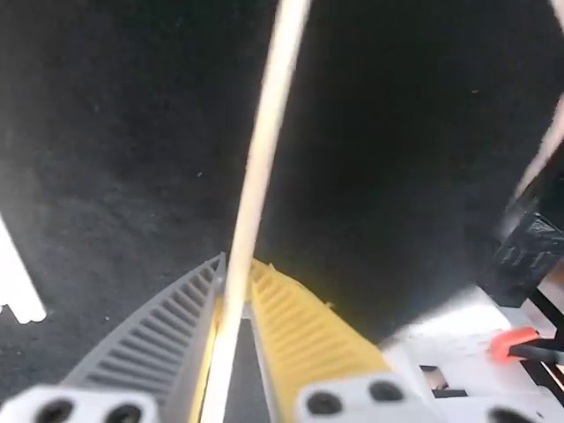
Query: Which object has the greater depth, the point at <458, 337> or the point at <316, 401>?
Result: the point at <458, 337>
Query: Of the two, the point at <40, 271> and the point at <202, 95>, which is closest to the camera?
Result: the point at <202, 95>
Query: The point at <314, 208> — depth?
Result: about 16.9cm
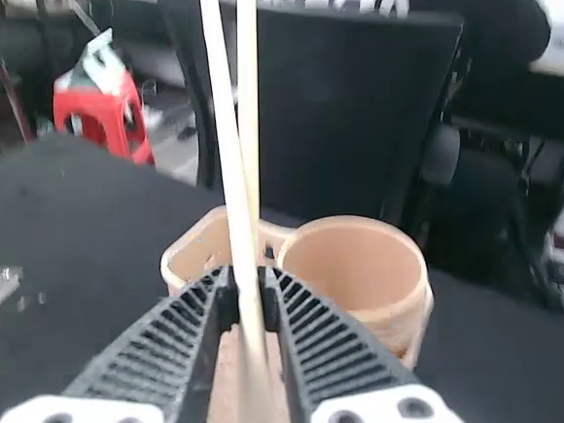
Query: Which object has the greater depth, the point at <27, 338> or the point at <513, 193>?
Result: the point at <513, 193>
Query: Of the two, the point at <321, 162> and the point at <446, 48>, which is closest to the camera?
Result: the point at <446, 48>
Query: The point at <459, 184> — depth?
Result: about 96.3cm
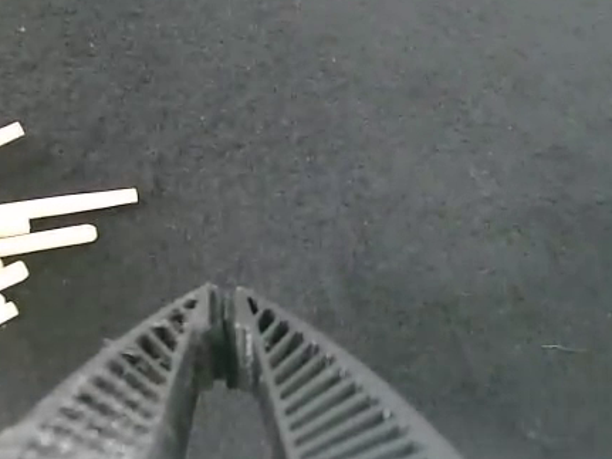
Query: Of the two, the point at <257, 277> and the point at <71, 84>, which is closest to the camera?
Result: the point at <257, 277>
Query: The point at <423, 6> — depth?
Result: about 24.1cm
